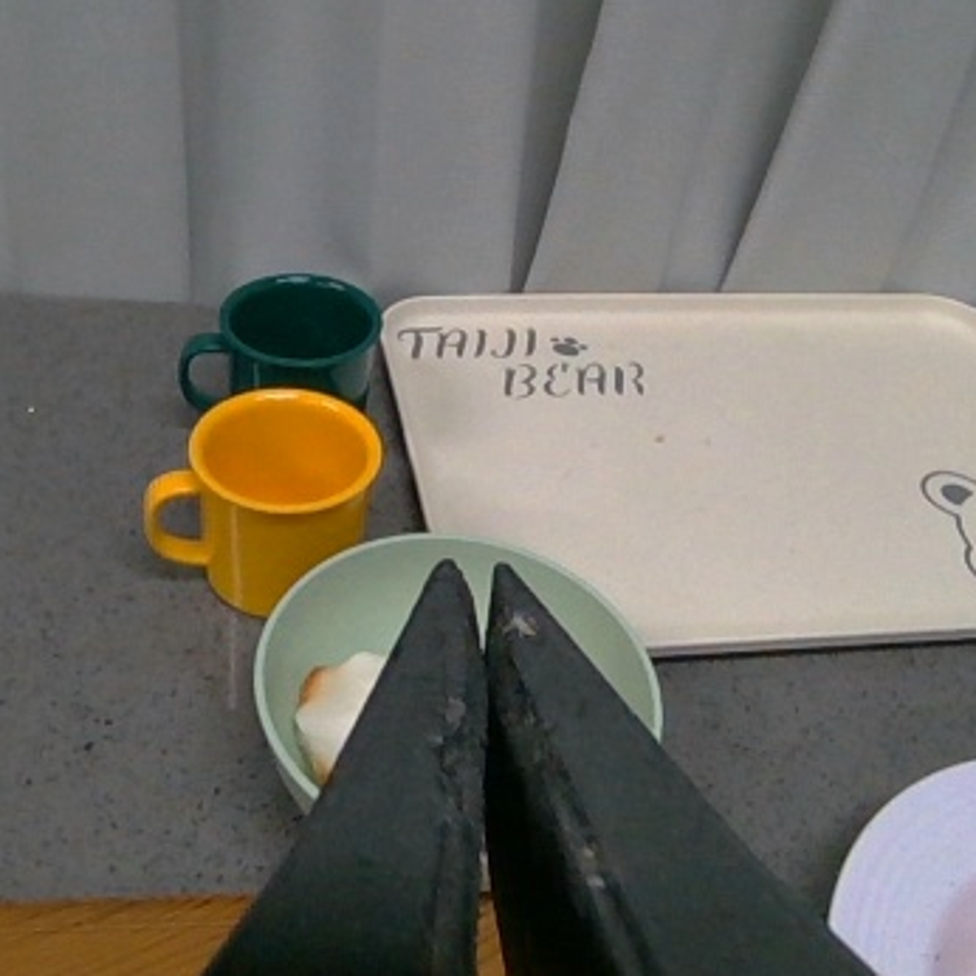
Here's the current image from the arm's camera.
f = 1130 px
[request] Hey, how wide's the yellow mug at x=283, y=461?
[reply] about 0.077 m
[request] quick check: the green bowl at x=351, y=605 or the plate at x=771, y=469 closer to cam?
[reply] the green bowl
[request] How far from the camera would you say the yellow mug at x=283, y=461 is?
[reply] about 0.479 m
